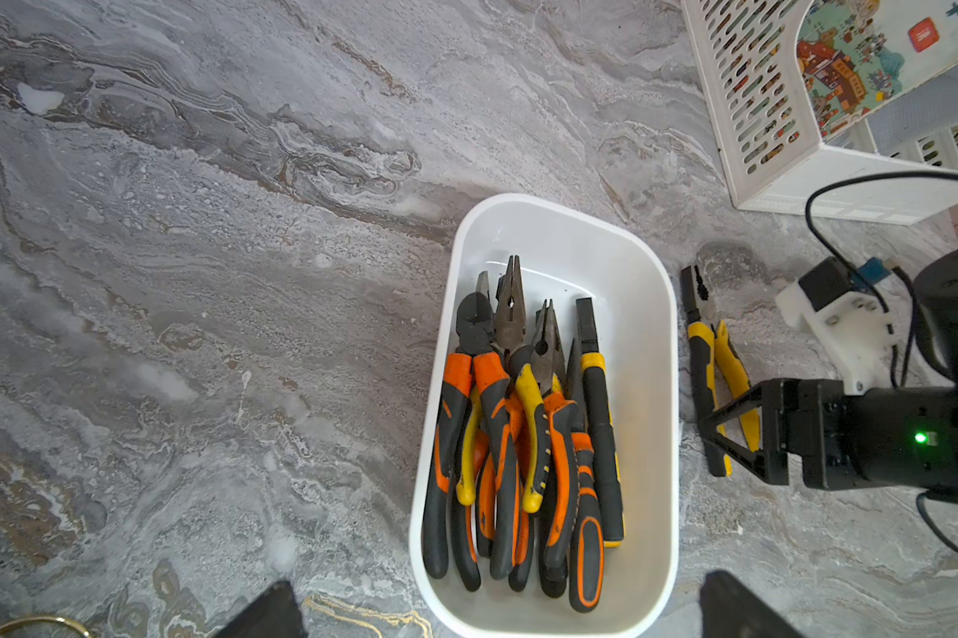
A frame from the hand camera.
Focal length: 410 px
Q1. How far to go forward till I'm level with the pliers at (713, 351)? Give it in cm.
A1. 27.0 cm.

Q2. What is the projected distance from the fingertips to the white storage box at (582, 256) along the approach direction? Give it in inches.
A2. 9.6 in.

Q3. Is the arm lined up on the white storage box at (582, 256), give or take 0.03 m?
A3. No.

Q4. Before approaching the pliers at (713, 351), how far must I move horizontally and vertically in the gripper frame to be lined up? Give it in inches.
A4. Right 7.5 in, then down 2.9 in.

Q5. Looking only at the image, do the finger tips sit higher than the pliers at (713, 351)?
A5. No.

